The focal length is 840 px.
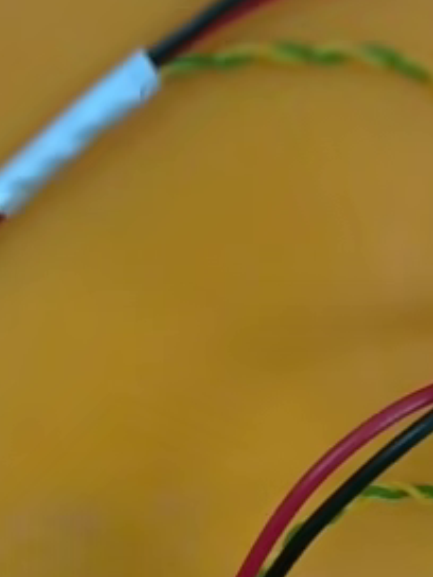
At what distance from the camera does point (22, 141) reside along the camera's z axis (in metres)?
0.10

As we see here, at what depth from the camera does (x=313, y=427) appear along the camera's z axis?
0.11 meters

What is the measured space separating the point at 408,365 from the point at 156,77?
4.6cm

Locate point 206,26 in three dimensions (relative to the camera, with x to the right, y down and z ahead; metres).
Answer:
(-0.001, -0.029, 0.096)

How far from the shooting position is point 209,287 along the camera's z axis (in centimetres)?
10.4

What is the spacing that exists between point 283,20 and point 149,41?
0.050 ft

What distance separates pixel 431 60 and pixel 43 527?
0.07 meters

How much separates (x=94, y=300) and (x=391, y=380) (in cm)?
3.8

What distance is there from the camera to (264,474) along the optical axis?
10.7 cm

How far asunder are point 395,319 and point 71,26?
0.169ft

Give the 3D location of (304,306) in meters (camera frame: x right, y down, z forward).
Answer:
(0.011, 0.002, 0.104)

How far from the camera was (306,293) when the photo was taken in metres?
0.10

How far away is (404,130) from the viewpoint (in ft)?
0.33

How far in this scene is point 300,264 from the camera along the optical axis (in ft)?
0.34

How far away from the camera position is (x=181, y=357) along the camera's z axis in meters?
0.10

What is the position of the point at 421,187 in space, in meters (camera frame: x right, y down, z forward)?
(0.024, -0.012, 0.102)

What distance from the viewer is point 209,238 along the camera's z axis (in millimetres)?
103
